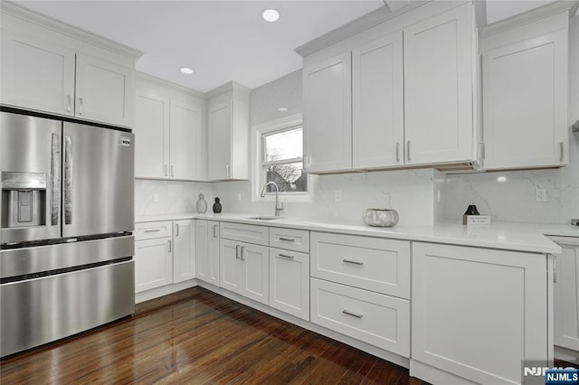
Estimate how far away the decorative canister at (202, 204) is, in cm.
369.2
